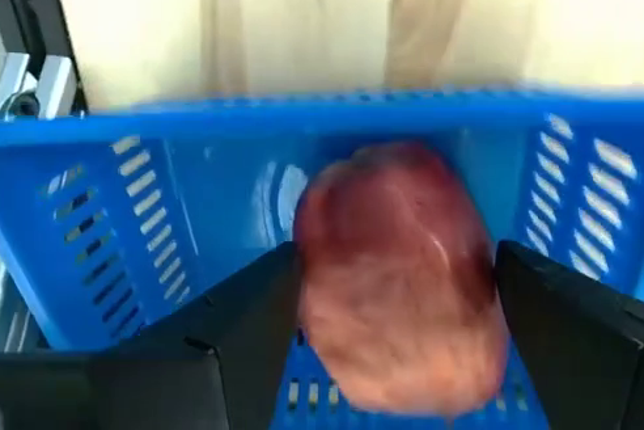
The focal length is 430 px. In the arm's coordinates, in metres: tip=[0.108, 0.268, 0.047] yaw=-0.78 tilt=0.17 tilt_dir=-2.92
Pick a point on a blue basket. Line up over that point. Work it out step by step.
Blue basket: at (148, 182)
Spot straight below the gripper: (409, 267)
Gap right in the image ~ -0.094 m
Gap up in the image ~ -0.002 m
Image right, in the arm's axes = (cos(yaw), sin(yaw)) = (cos(-0.78), sin(-0.78)) = (0.711, -0.703)
Image up, in the arm's axes = (-sin(yaw), cos(yaw)) = (0.703, 0.711)
Move = gap right * image right + gap up * image up = -0.094 * (0.711, -0.703) + (-0.002) * (0.703, 0.711) = (-0.068, 0.065) m
New position = tip + move = (0.108, 0.268) + (-0.068, 0.065) = (0.040, 0.333) m
Distance to move = sqrt((-0.068)**2 + 0.065**2) = 0.094 m
Lined up to begin with (within 0.02 m)? 0.094 >= 0.02, so no
